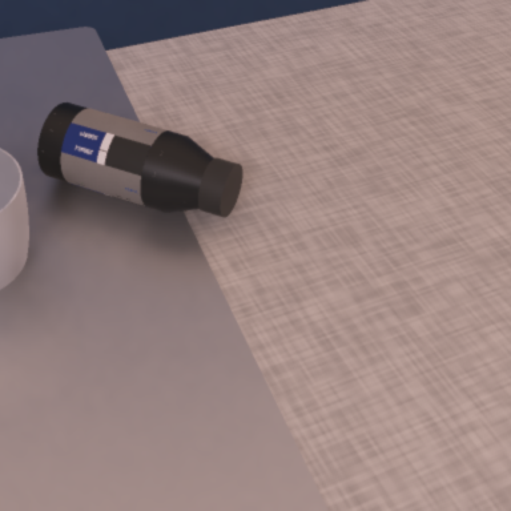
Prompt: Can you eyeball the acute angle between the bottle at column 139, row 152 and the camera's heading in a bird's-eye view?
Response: 70°

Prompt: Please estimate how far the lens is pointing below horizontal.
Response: 43°

